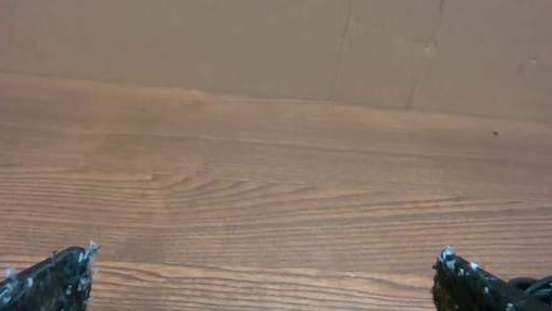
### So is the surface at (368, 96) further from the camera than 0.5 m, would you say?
yes

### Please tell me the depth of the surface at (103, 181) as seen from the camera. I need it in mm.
The camera is 373 mm from the surface at (103, 181).

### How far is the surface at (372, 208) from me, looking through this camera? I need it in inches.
About 15.4 in from the camera.

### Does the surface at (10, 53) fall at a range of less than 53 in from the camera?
yes

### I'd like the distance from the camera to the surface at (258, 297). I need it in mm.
Around 280 mm.

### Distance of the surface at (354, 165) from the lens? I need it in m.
About 0.461 m.

